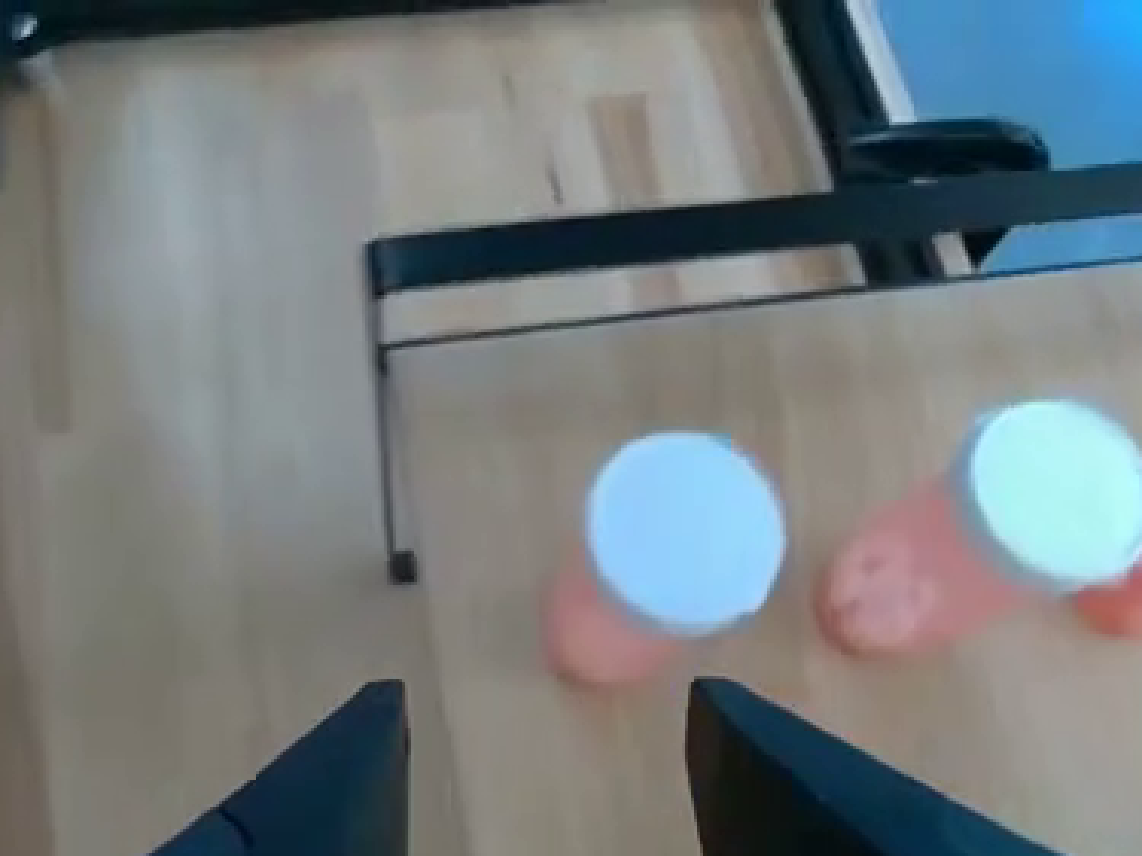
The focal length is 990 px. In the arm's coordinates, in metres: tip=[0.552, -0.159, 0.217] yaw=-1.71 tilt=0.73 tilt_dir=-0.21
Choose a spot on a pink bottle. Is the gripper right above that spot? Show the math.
Pink bottle: at (674, 555)
Where the gripper would land: (508, 797)
Gap right in the image ≈ 0.016 m
Gap up in the image ≈ 0.022 m
Image right, in the arm's axes = (cos(yaw), sin(yaw)) = (cos(-1.71), sin(-1.71)) = (-0.139, -0.990)
Image up, in the arm's axes = (-sin(yaw), cos(yaw)) = (0.990, -0.139)
Move = gap right × image right + gap up × image up = 0.016 × (-0.139, -0.990) + 0.022 × (0.990, -0.139) = (0.020, -0.019) m
Goal = tip + move = (0.552, -0.159) + (0.020, -0.019) = (0.572, -0.178) m
Distance to move = √(0.020² + (-0.019)²) = 0.028 m
Lined up (within 0.02 m)? 0.028 ≥ 0.02, so no
